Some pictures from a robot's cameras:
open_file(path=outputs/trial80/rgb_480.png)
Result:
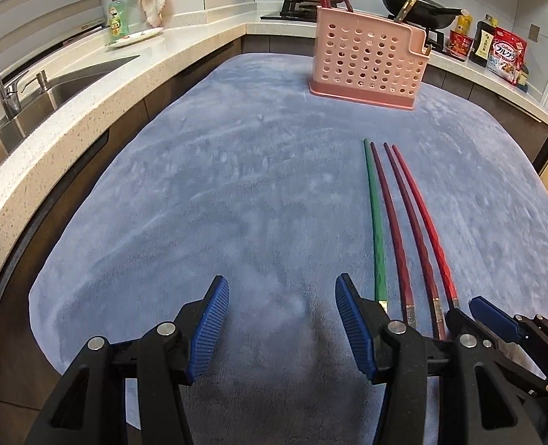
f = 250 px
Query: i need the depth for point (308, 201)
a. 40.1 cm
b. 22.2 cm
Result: b
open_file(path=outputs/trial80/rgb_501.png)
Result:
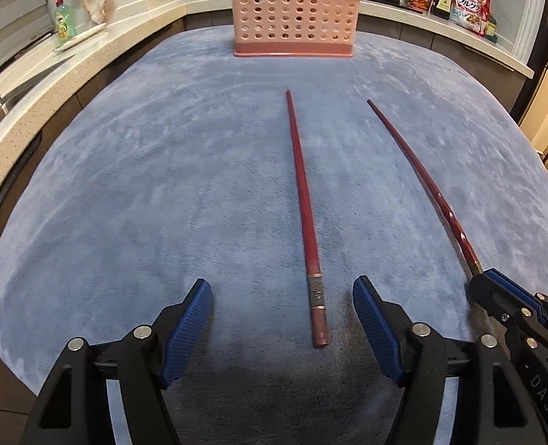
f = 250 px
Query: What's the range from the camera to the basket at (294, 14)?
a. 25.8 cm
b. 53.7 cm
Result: a
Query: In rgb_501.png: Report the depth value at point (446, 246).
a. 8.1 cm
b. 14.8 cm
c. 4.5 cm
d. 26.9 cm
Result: b
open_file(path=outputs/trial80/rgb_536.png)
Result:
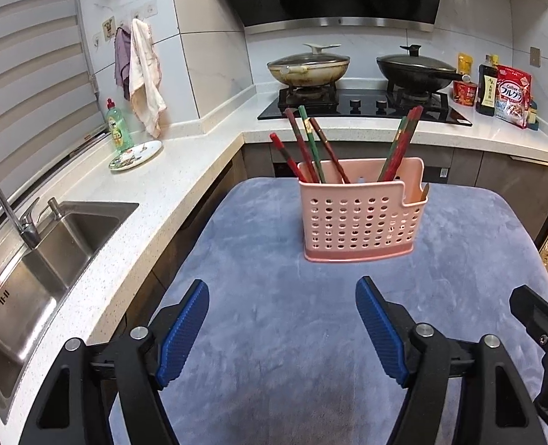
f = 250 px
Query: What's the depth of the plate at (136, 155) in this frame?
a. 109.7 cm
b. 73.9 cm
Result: b
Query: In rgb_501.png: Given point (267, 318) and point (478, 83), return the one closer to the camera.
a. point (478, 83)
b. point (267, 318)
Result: b
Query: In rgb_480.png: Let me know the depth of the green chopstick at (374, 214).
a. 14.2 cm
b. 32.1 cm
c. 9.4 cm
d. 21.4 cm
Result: d
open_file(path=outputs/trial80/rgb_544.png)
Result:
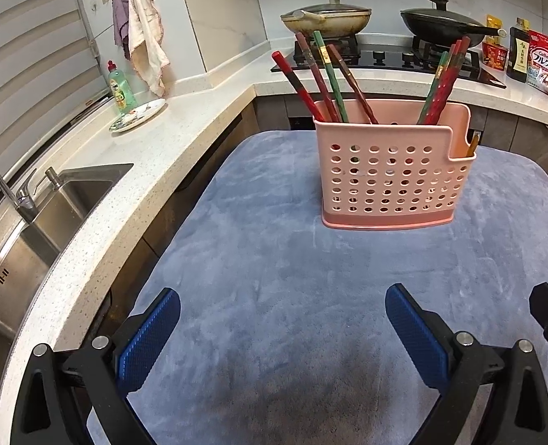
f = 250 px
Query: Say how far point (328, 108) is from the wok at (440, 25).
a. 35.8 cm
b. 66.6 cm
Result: b
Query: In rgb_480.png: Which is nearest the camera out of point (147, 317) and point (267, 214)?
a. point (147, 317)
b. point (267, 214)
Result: a
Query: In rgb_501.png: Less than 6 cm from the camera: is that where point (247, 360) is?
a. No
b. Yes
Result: a
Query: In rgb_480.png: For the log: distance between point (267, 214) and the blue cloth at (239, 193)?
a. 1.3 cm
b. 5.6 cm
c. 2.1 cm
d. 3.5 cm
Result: d
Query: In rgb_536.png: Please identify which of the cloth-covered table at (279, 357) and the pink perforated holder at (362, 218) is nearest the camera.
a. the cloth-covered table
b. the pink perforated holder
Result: a
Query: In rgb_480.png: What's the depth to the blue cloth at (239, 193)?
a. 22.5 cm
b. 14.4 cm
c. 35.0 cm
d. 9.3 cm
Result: a
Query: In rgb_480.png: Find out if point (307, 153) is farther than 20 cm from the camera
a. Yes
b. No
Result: a
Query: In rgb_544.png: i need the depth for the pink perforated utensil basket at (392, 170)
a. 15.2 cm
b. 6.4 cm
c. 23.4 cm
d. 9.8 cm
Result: c
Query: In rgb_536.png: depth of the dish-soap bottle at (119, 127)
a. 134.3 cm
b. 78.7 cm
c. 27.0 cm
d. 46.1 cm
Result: b
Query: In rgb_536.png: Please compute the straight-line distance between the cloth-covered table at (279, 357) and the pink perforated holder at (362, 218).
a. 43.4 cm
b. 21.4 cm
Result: b
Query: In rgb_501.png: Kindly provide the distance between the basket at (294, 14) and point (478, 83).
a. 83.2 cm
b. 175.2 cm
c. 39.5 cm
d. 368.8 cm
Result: c
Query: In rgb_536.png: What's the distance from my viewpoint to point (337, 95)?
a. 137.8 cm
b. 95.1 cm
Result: b
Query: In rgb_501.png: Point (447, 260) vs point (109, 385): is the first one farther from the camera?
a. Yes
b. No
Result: a
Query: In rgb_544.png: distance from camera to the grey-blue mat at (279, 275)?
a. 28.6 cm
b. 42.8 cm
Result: a
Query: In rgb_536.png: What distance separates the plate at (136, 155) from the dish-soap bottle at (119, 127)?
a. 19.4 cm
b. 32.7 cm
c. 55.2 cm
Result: a
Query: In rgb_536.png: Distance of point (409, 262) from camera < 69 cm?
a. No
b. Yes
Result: b
